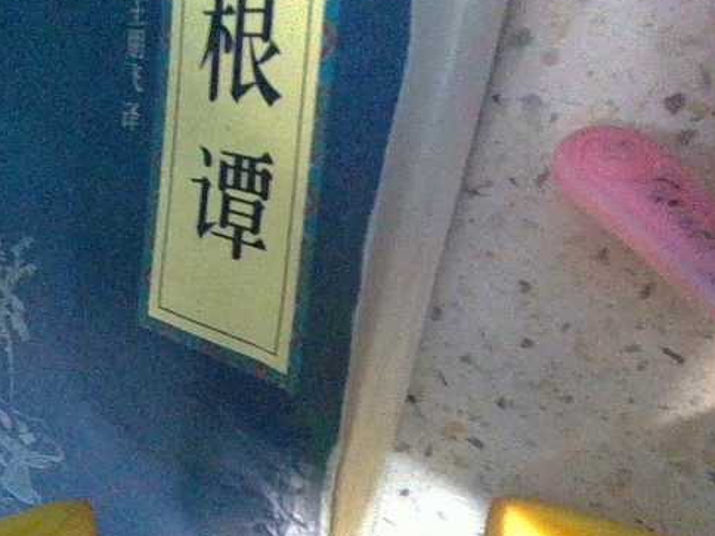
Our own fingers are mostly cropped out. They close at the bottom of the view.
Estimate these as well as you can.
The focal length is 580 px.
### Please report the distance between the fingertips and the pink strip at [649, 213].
roughly 6.8 centimeters

